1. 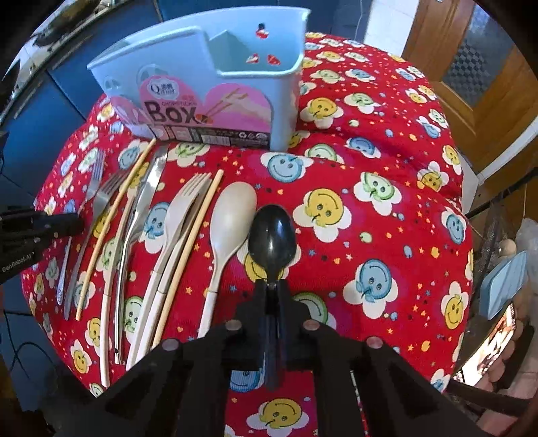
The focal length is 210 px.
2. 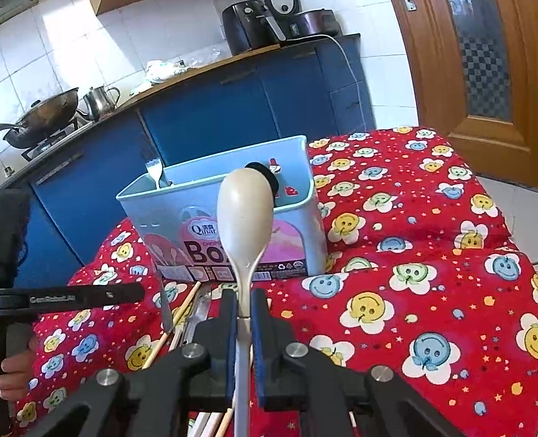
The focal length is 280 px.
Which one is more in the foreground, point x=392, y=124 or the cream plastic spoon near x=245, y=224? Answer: The cream plastic spoon near x=245, y=224
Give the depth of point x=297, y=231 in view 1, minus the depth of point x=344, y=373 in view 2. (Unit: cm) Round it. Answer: 6 centimeters
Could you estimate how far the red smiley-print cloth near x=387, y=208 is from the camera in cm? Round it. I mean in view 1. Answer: 14 centimeters
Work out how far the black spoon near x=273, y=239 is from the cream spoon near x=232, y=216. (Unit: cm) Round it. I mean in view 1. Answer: 3 centimeters
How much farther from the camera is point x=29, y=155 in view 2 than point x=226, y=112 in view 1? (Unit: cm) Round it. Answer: 58 centimeters
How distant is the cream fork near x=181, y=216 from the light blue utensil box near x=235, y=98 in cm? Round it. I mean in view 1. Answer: 9 centimeters
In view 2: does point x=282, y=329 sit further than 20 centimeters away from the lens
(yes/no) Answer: No
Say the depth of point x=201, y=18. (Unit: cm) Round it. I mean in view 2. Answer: 119 centimeters
